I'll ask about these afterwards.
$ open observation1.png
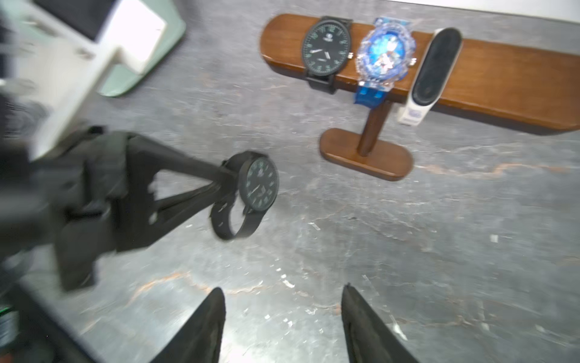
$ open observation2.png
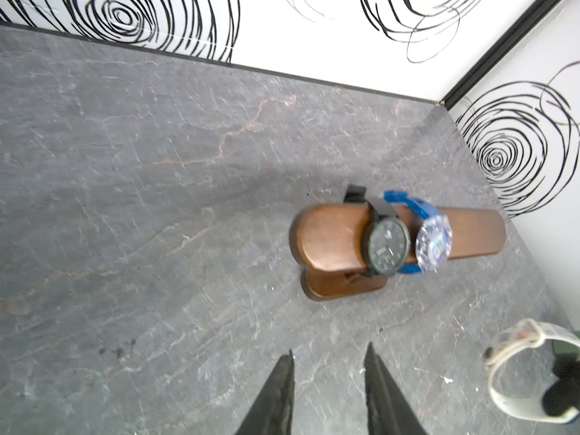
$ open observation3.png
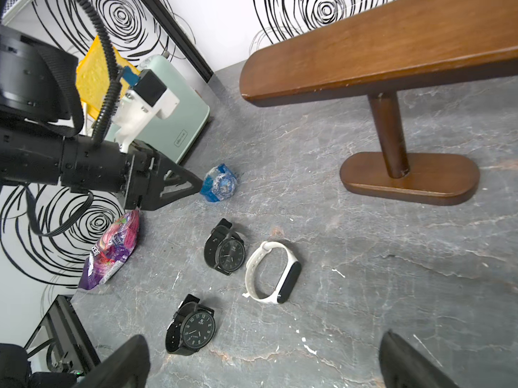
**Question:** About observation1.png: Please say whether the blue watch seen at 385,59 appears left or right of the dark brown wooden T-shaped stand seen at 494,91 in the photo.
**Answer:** Left

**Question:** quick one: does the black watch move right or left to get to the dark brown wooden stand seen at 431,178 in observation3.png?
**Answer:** Right

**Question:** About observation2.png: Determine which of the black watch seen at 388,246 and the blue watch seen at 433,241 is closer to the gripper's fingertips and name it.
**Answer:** The black watch

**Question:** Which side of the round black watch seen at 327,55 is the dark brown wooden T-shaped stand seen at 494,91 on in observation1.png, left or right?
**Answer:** Right

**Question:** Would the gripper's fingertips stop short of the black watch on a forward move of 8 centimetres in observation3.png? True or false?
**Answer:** True

